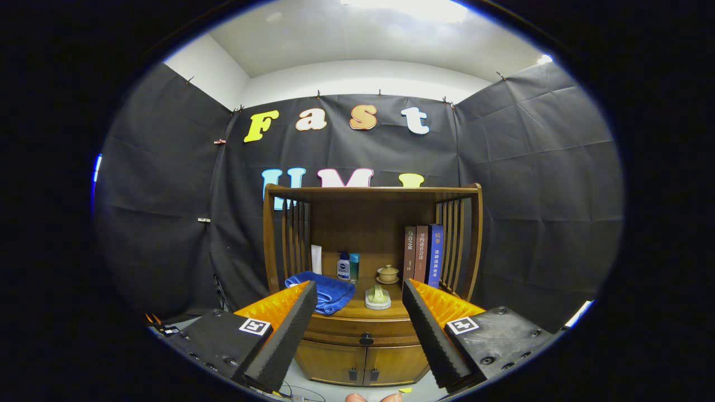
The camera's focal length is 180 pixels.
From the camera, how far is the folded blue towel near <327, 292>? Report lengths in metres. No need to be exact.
Roughly 0.46 metres.
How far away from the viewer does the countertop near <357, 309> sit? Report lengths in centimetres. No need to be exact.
I'd say 45 centimetres.
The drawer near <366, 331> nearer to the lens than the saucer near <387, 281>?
yes
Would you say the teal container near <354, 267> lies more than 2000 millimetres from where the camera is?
no
